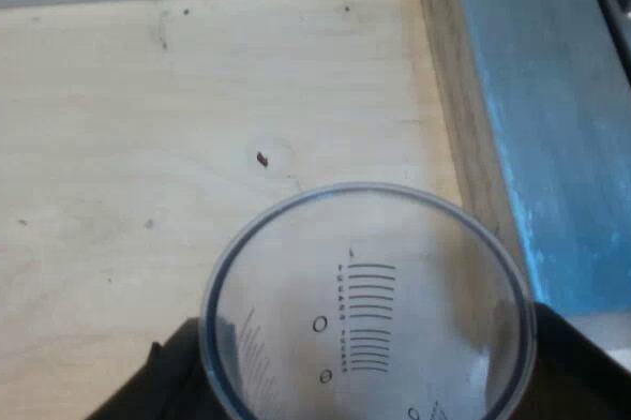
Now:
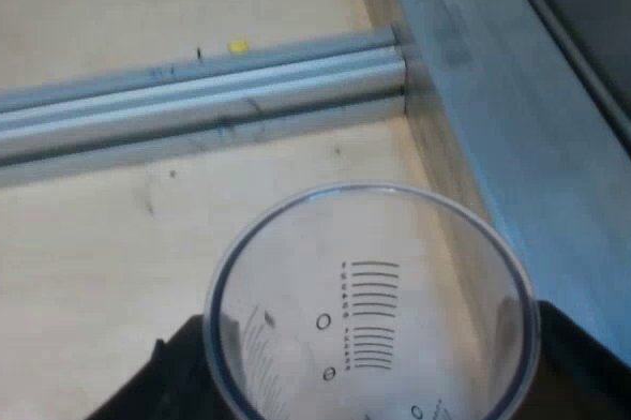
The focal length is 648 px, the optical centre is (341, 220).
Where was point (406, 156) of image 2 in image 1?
[412, 22]
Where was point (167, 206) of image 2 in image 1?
[181, 44]
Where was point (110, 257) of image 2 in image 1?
[126, 87]
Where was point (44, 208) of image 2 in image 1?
[63, 32]
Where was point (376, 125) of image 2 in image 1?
out of view
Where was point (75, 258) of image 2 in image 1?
[93, 84]
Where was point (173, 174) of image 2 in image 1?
[187, 12]
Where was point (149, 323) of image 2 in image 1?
[161, 151]
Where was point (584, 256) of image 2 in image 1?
[556, 132]
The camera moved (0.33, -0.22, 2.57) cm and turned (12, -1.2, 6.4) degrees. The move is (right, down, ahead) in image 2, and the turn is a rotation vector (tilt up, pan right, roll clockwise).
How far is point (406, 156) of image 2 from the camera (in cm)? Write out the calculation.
Same point in image 1: (412, 22)
Lens distortion: small
With the camera's turn undone = (412, 22) rotated by (-12, 1.2, -6.4) degrees = (408, 156)
Shift in x = 408 - 406 = 2 px, too small to triangulate
Depth ≈ 28.5 cm
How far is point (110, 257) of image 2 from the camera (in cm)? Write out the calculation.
Same point in image 1: (126, 87)
Lens distortion: small
With the camera's turn undone = (126, 87) rotated by (-12, 1.2, -6.4) degrees = (139, 248)
Shift in x = 139 - 110 = 29 px
Pixels from centre = 139 - 341 = -202 px
Depth = (focal length · move right - pixels from centre · move ahead) / shift = (648 · 0.33 - (-202) · 2.57) / 29 = (213.84 - (-519.14)) / 29 = 732.98 / 29 = 25.3 cm
